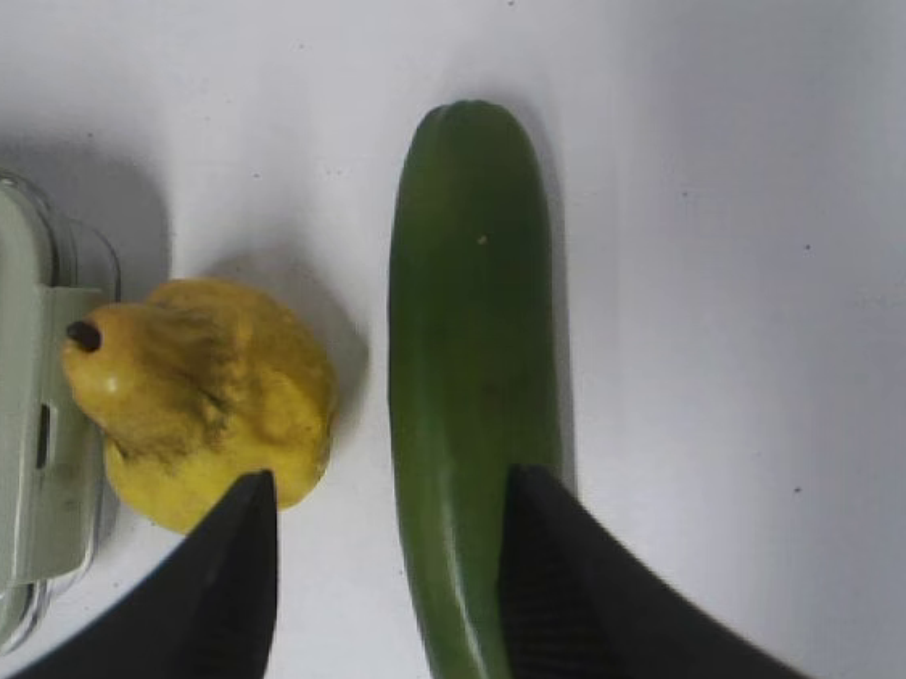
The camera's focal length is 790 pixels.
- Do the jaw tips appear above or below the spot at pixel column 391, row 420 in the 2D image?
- below
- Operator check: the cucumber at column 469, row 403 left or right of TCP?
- right
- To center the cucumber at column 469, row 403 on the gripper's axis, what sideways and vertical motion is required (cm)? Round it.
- 2 centimetres to the right; 2 centimetres down
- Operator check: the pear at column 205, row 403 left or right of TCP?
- left
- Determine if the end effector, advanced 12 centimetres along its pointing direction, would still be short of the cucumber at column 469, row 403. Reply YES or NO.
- NO
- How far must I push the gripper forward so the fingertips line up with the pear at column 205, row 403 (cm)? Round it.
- 8 centimetres
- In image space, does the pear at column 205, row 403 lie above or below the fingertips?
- above
